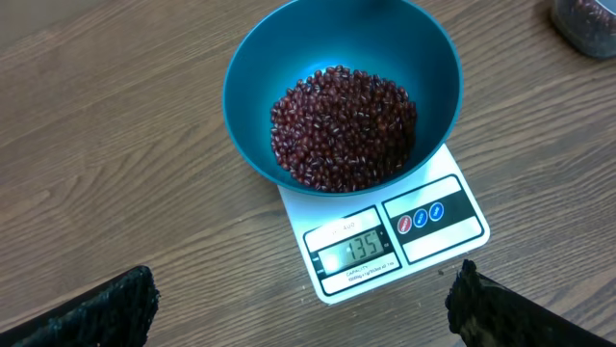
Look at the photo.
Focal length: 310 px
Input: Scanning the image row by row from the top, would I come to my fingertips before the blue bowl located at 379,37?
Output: No.
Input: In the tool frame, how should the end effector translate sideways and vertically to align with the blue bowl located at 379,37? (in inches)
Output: Move 2.4 inches to the right and 2.4 inches up.
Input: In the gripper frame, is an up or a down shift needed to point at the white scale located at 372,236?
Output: It's down.
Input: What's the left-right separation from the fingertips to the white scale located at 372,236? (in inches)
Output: Approximately 2.1 inches to the right.
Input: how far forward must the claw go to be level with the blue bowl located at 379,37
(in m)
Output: 0.220 meters forward.
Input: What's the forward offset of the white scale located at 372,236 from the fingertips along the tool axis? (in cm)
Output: Approx. 14.4 centimeters.
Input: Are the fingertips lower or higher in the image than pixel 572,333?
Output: The fingertips are higher in the image.
